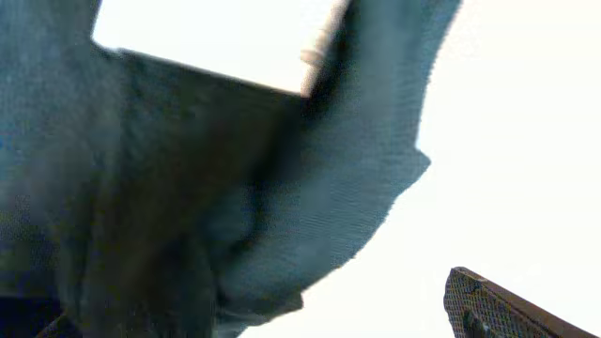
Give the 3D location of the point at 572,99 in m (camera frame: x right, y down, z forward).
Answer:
(0.161, -0.042, 0.179)

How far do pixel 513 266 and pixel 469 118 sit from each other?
10.0 cm

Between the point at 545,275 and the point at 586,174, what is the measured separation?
69 mm

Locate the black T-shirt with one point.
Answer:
[169,188]

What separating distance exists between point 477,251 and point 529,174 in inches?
2.23

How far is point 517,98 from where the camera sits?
0.178 meters

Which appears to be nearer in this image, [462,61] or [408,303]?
[462,61]

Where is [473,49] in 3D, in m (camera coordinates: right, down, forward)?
(0.099, -0.069, 0.174)

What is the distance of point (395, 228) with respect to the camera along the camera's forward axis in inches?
7.38

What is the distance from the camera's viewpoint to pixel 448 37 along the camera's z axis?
0.172m

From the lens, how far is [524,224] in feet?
0.622

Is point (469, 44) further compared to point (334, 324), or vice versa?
point (334, 324)

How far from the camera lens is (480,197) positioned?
0.186m

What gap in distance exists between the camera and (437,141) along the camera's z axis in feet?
0.592

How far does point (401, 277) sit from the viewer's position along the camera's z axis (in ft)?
0.631

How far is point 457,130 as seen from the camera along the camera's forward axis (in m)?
0.180

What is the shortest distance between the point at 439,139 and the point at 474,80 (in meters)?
0.039
